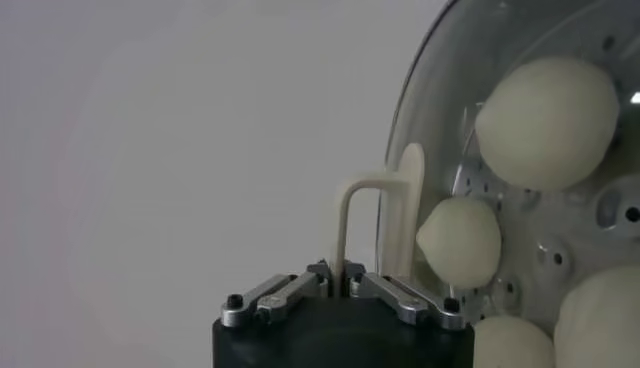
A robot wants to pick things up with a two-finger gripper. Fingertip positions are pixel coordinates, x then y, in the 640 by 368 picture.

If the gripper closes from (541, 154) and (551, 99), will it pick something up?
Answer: No

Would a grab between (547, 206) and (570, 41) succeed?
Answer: Yes

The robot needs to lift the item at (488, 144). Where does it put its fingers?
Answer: [[539, 203], [553, 49]]

